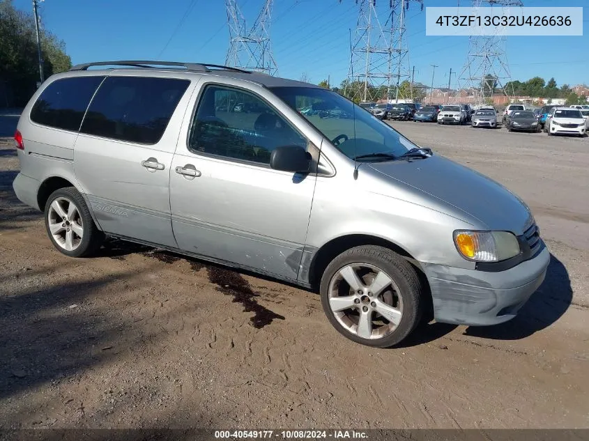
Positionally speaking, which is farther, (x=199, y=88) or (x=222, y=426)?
(x=199, y=88)

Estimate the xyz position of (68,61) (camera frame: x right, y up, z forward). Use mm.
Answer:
(-30815, 21685, 65062)

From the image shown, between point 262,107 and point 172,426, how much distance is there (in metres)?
2.43

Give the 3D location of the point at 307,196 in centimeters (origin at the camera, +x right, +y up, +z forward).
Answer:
(9, 18, 354)

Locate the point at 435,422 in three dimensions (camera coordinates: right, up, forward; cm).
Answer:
(82, -118, 278)

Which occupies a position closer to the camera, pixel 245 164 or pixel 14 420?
pixel 14 420

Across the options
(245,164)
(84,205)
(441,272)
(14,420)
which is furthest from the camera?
(84,205)

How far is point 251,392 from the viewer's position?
117 inches

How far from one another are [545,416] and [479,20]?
50.3 m

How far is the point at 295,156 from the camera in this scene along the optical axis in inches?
136

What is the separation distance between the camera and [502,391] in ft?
10.1

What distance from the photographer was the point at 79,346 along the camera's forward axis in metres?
3.37

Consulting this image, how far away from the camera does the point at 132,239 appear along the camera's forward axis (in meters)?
4.59

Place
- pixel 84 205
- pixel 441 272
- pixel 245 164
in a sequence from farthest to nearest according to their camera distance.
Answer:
pixel 84 205, pixel 245 164, pixel 441 272

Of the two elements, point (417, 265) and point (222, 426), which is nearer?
point (222, 426)

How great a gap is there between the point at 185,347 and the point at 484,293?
210 centimetres

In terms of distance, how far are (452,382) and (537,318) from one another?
140 centimetres

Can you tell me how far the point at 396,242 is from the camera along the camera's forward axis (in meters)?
3.29

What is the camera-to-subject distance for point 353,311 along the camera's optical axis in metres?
3.64

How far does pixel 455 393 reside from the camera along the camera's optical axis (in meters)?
3.04

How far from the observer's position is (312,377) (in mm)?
3145

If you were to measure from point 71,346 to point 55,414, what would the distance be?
0.74 m

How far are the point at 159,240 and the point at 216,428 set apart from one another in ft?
7.00
